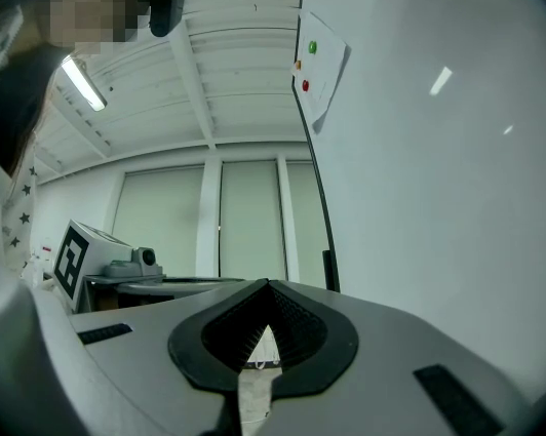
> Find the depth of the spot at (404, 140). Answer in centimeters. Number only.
10.9
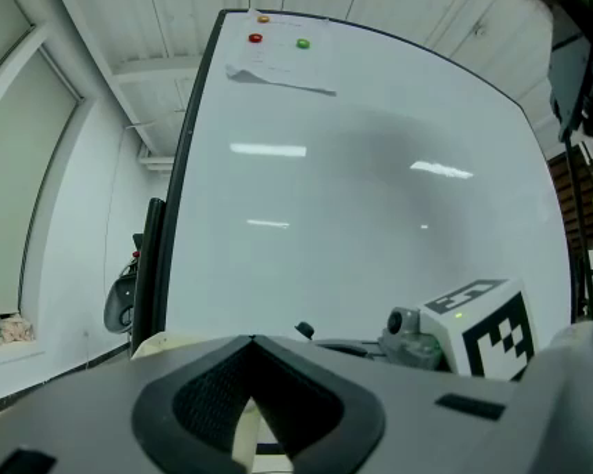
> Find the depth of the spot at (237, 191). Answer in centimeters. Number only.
26.8
